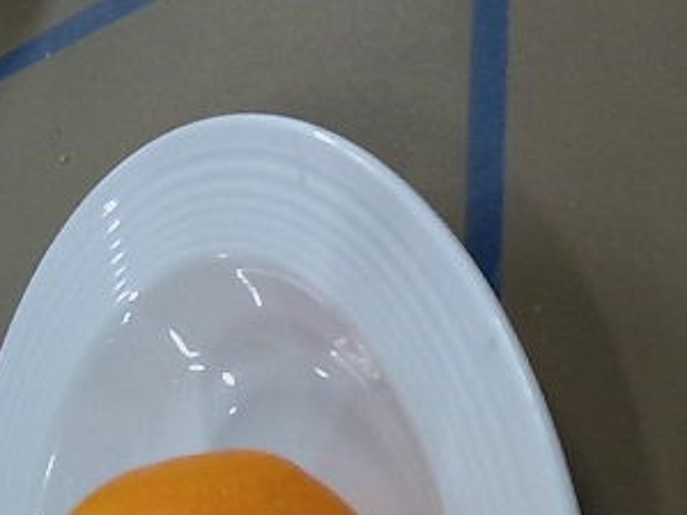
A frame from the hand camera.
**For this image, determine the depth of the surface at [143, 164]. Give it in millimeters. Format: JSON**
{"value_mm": 253}

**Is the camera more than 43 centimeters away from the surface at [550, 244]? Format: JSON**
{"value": false}

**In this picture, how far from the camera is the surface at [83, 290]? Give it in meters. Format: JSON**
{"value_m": 0.275}

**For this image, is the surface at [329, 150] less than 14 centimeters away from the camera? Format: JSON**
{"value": false}

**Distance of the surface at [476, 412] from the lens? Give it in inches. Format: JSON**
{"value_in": 6.5}

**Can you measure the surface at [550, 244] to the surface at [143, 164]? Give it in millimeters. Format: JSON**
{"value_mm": 102}

